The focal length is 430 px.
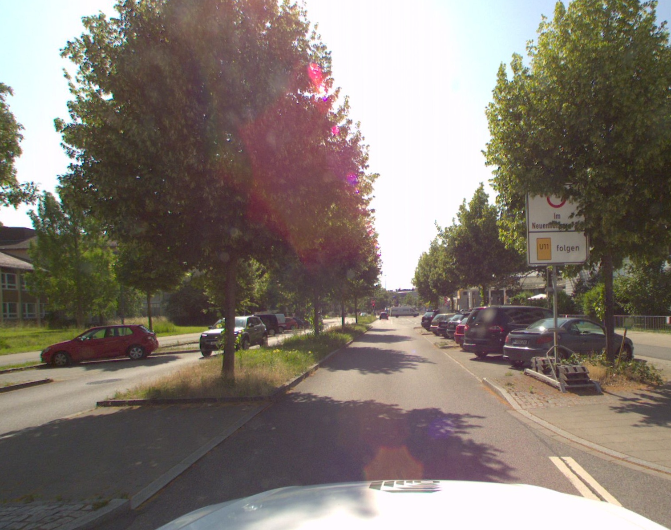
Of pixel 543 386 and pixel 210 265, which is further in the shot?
pixel 210 265

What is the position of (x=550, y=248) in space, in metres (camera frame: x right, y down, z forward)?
(4.28, -0.33, 8.11)

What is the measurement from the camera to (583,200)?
26.5ft

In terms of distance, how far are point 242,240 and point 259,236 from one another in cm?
64

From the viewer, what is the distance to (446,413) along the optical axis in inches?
237

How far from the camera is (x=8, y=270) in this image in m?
60.1

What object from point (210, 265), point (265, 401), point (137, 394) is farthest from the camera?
point (210, 265)

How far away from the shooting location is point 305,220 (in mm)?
9293

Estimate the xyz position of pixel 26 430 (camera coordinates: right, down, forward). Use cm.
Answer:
(-401, 219, 615)

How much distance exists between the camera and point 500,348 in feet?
40.2

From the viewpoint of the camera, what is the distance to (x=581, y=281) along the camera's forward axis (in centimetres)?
3254

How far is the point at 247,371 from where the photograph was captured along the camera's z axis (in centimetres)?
885

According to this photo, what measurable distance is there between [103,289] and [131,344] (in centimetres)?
2820

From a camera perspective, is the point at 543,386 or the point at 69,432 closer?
the point at 69,432

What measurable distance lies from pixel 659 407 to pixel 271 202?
6838 mm

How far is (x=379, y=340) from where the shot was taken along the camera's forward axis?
21987 millimetres

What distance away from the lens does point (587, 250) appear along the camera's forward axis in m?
8.02

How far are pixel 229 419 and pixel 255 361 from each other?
13.7 ft

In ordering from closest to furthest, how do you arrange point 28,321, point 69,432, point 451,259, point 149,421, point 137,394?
point 69,432
point 149,421
point 137,394
point 451,259
point 28,321

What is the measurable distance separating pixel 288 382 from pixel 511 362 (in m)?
6.43

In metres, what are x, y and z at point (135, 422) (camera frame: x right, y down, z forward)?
(-2.67, 2.14, 6.16)

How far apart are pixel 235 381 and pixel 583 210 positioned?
731 centimetres

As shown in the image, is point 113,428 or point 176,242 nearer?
point 113,428
